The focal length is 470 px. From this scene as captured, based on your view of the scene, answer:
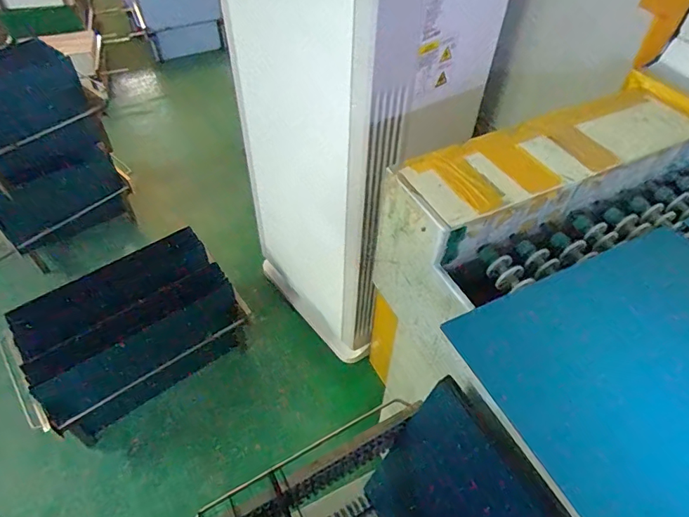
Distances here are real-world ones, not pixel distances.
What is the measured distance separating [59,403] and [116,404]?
16.9 cm

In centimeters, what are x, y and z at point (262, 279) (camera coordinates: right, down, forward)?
(-33.9, 8.6, 189.9)

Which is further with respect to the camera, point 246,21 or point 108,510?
point 108,510

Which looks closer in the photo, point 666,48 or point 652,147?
point 652,147

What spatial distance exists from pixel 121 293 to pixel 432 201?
1.094 m

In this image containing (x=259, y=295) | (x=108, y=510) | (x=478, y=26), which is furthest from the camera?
(x=259, y=295)

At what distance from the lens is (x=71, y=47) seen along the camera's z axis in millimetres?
2232

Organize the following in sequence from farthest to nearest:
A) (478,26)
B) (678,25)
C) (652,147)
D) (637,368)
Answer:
(478,26) > (678,25) > (652,147) > (637,368)

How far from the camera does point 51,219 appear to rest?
1.686 m

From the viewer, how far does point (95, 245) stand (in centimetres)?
178.3

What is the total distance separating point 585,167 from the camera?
0.675 m

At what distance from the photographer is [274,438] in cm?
145.3

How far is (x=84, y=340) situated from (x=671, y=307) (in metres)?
1.374

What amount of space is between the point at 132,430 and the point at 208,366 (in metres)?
0.303

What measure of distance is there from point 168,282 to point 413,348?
2.952 feet

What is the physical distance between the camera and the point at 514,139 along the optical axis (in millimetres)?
721

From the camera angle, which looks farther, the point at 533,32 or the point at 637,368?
the point at 533,32

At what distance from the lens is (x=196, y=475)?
138.6 cm

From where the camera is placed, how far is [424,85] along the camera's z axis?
946mm

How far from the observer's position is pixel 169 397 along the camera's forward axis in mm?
1469

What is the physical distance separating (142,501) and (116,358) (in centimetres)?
42.5

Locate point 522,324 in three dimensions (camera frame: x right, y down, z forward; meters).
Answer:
(0.229, 0.085, 0.612)

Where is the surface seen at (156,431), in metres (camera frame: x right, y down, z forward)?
(-0.592, 0.546, 1.435)
